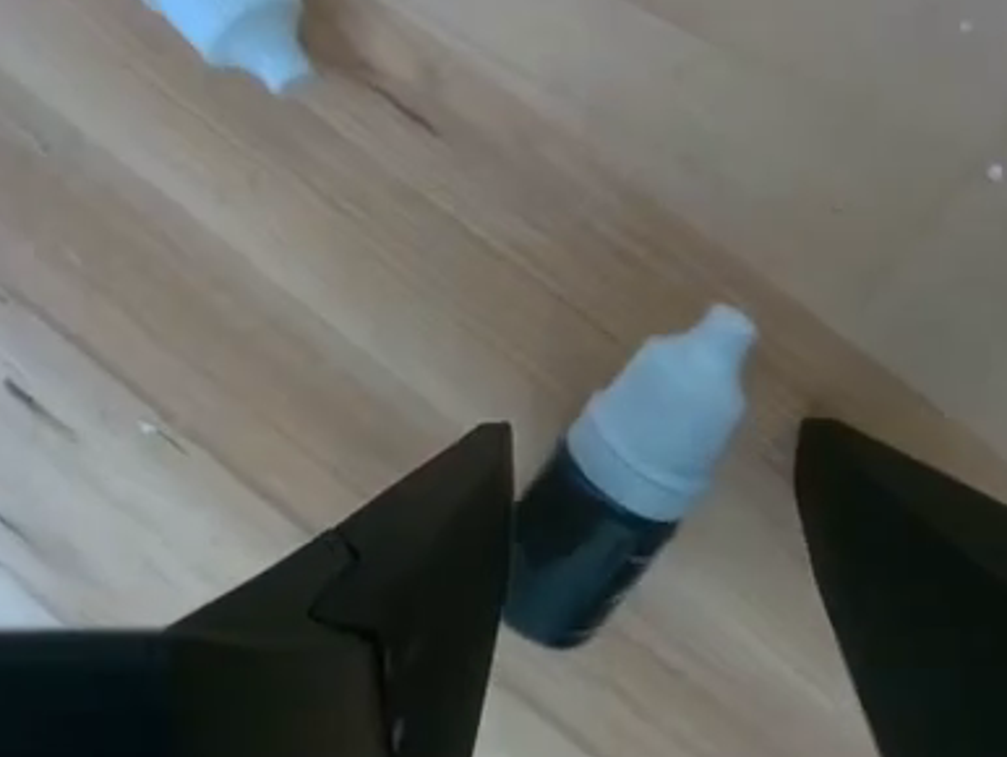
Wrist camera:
Question: Depth to the small bottle @ [603, 502], please. Roughly is fine. Spell it out.
Answer: Four inches.

Question: What would the small bottle @ [603, 502] measure tip to tip? Roughly is fine. Spell it out.
Answer: Two inches.

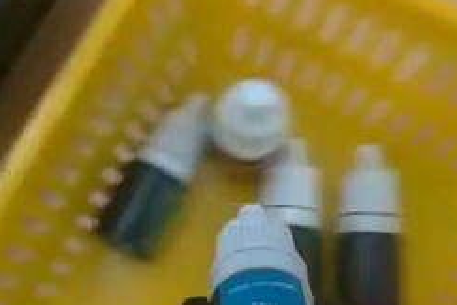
Question: Depth to the white cap @ [251, 128], please. Roughly is fine. Spell it out.
Answer: Six inches.

